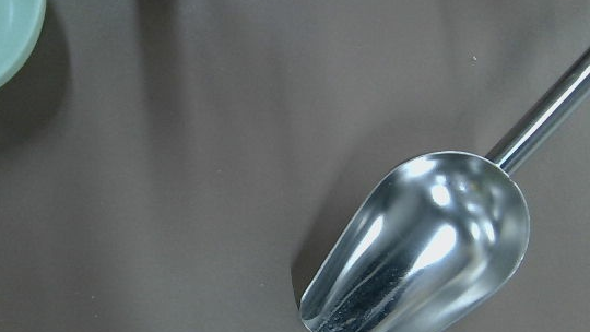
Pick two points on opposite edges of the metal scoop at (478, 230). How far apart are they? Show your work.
Physical span ≈ 9.1 cm
Edge pixels: (422, 155), (512, 274)
Span in pixels = √((512 - 422)² + (274 - 155)²) = 149 px
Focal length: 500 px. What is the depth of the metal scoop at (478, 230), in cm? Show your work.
Distance from the camera = focal length · physical span / span in pixels = 500 · 9.1 / 149 = 30.5 cm
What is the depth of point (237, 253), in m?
0.324
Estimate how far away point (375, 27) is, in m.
0.328
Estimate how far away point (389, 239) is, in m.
0.311
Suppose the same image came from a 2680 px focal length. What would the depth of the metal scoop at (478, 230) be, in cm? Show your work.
Distance from the camera = focal length · physical span / span in pixels = 2680 · 9.1 / 149 = 163.7 cm
